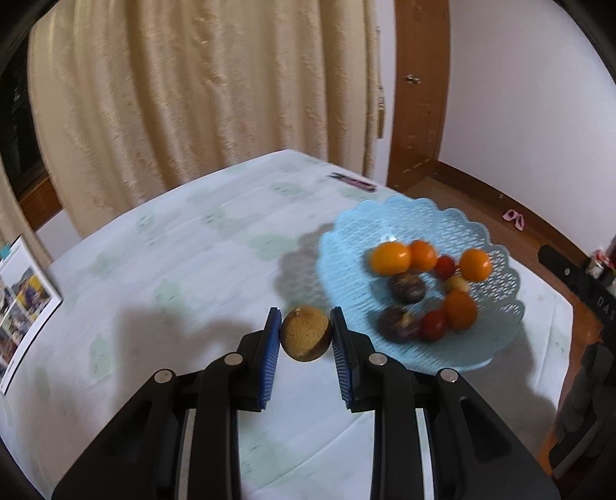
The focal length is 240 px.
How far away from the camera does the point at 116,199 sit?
0.489 meters

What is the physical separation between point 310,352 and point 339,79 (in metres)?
0.938

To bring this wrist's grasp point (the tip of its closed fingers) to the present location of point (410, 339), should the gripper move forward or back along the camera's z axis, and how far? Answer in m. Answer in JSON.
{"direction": "forward", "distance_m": 0.054}

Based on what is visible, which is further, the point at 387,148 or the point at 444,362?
the point at 387,148

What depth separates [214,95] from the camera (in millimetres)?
495

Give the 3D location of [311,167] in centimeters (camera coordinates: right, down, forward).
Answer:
(1.3, -18.1, 47.7)

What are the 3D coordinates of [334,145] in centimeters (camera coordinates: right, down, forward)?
(12.1, -44.5, 90.1)

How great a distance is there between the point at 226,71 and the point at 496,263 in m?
0.693

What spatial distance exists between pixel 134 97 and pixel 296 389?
2.448 feet

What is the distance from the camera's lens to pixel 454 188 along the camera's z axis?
6.639 feet

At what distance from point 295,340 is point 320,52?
34.50 inches

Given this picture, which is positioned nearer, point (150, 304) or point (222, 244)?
point (150, 304)

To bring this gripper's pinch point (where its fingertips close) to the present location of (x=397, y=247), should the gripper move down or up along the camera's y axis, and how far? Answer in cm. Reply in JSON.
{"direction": "up", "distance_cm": 4.1}

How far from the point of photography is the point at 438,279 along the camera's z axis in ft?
0.790

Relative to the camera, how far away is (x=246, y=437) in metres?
0.142

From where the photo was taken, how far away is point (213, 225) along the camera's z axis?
1.140ft

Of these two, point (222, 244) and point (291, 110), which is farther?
point (291, 110)

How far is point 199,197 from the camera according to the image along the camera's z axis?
413mm

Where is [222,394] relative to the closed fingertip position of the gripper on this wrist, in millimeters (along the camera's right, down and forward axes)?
(-24, 7, -73)

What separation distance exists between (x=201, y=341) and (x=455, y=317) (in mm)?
245

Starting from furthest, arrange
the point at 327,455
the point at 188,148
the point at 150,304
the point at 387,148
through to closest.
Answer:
the point at 387,148, the point at 188,148, the point at 150,304, the point at 327,455

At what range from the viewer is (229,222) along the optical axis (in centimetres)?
34.9

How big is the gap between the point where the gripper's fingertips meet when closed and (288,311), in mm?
106

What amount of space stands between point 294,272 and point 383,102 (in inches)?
49.26

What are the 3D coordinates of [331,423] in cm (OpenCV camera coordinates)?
(2.1, 13.4, 15.1)

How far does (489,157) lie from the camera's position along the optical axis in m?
1.614

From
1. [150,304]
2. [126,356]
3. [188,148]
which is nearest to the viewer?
[126,356]
